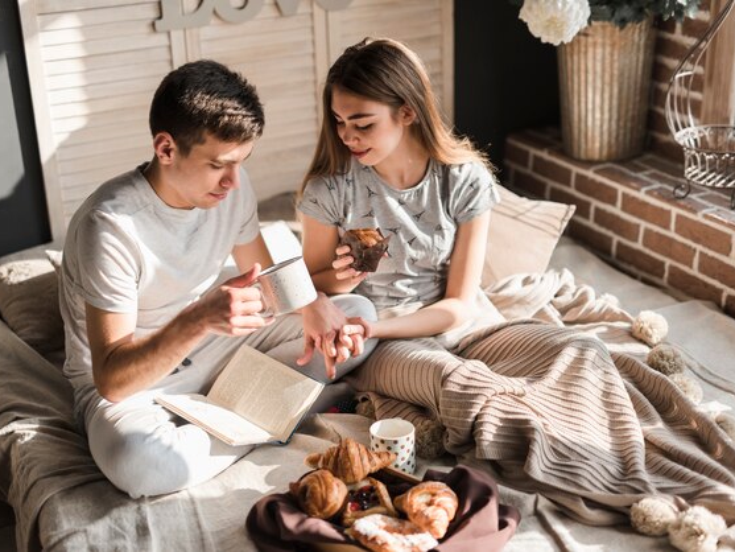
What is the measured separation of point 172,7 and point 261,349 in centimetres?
119

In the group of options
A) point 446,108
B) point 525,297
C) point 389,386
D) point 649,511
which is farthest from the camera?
point 446,108

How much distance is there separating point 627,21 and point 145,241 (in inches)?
68.7

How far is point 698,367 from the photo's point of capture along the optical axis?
8.90 feet

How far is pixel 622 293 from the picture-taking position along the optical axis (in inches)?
125

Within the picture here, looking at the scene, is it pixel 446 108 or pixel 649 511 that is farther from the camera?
pixel 446 108

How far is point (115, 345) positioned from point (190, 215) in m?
0.36

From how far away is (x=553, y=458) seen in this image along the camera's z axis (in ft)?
7.20

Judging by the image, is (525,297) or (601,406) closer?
(601,406)

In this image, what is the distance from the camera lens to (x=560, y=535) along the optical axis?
205cm

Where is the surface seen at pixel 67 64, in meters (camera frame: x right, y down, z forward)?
(-0.89, -0.63, 3.12)

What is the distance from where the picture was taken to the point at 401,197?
2.61 m

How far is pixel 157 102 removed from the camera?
213cm

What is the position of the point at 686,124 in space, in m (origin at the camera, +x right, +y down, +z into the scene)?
(1.02, -0.48, 3.40)

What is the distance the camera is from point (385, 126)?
2465 millimetres

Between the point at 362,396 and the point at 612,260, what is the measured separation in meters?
1.27

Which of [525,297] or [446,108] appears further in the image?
[446,108]

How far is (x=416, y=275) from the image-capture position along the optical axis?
268 cm

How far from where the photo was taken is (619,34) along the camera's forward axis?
3297mm

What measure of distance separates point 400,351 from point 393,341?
0.23 ft

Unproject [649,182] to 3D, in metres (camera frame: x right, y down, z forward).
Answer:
(0.89, -0.29, 3.34)

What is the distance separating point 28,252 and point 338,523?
5.13ft

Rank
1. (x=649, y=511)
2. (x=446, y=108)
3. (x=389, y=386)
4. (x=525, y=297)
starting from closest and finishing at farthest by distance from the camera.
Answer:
(x=649, y=511) < (x=389, y=386) < (x=525, y=297) < (x=446, y=108)
